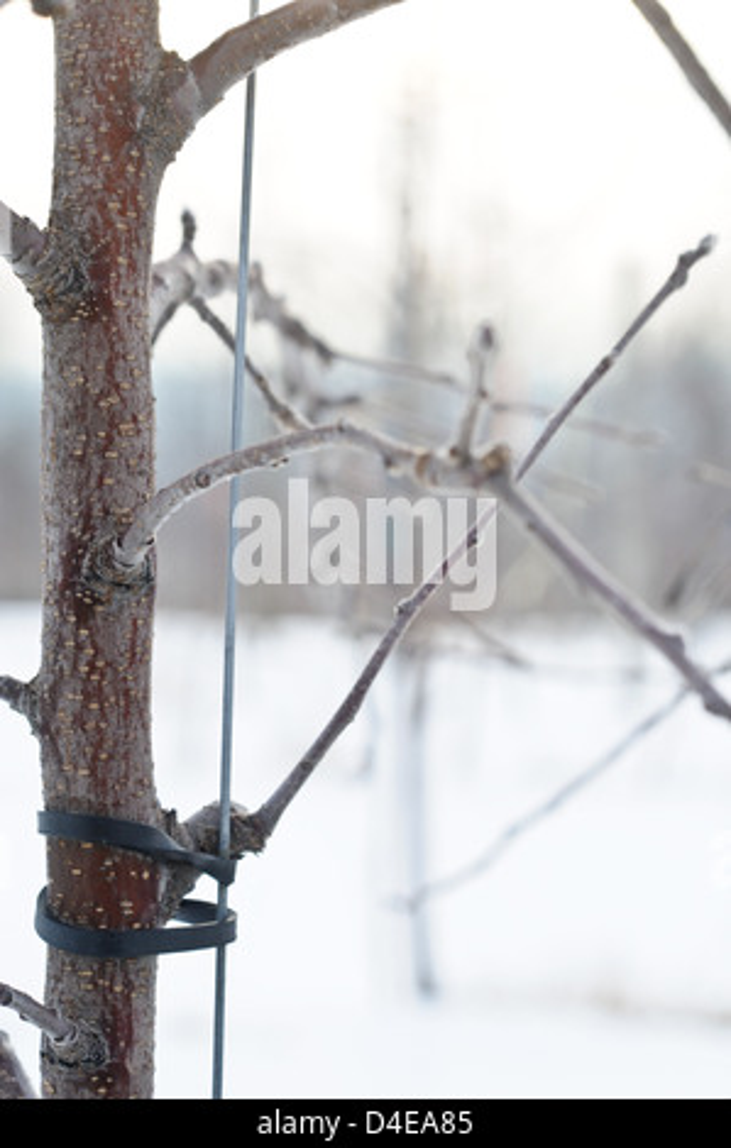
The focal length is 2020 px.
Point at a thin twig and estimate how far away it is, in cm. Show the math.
Position in the image: (617, 350)
Edges: (517, 477), (710, 238)
Size in pixels = sqrt((710 - 517)^2 + (477 - 238)^2) = 307 px
Physical size ≈ 15.4 cm
Depth = focal length * physical size / size in pixels = 2020 * 15.4 / 307 = 101.3 cm
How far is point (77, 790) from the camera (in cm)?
109.1
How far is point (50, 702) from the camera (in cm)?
110.3
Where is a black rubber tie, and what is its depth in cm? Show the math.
Position in the image: (138, 939)
Edges: (40, 831), (235, 929)
Size in pixels = sqrt((235 - 40)^2 + (929 - 831)^2) = 218 px
Physical size ≈ 11.6 cm
Depth = focal length * physical size / size in pixels = 2020 * 11.6 / 218 = 107.5 cm
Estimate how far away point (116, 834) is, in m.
1.067
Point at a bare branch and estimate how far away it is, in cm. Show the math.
Position in the image: (358, 690)
Edges: (260, 834), (475, 528)
Size in pixels = sqrt((475 - 260)^2 + (834 - 528)^2) = 374 px
Physical size ≈ 20.6 cm
Depth = focal length * physical size / size in pixels = 2020 * 20.6 / 374 = 111.3 cm
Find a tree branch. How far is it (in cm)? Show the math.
Position in the image: (279, 455)
Edges: (118, 543), (499, 450)
Size in pixels = sqrt((499 - 118)^2 + (543 - 450)^2) = 392 px
Physical size ≈ 18.2 cm
Depth = focal length * physical size / size in pixels = 2020 * 18.2 / 392 = 93.8 cm
